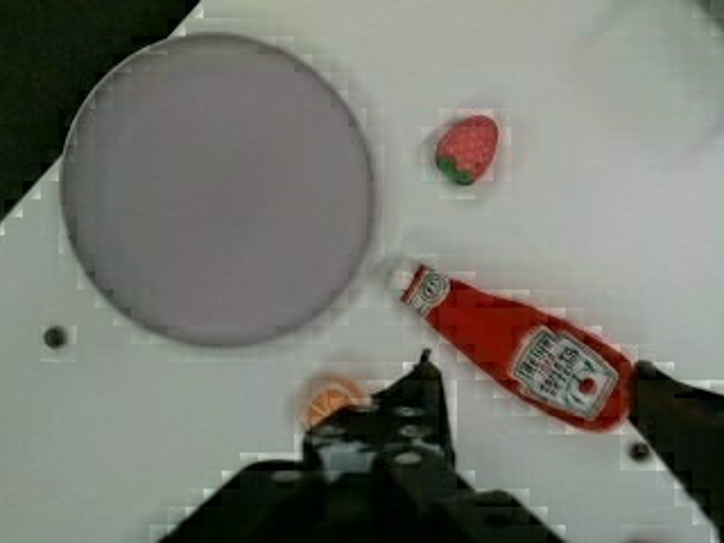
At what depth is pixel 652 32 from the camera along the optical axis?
563mm

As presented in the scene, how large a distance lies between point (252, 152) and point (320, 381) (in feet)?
0.633

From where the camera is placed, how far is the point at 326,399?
56.6 centimetres

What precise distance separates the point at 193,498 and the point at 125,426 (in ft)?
0.262

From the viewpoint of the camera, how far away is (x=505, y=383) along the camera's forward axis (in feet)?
1.736

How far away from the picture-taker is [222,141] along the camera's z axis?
565 mm

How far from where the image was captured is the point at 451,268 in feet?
1.866

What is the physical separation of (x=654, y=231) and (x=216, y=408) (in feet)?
1.266

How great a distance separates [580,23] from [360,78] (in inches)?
7.36

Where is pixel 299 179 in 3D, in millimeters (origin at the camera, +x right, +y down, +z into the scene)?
(-50, -74, 567)

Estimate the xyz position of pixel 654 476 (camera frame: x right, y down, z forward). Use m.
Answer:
(0.237, 0.166, 0.554)

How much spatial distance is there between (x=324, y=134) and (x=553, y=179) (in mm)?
191

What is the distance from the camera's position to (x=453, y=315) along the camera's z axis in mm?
540

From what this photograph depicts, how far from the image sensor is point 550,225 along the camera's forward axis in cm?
56.7

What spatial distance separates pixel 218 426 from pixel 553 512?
279 mm

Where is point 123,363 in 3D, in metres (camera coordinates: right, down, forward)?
(-0.191, 0.074, 0.576)

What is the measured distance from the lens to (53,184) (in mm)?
577

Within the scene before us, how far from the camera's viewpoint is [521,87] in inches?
22.37
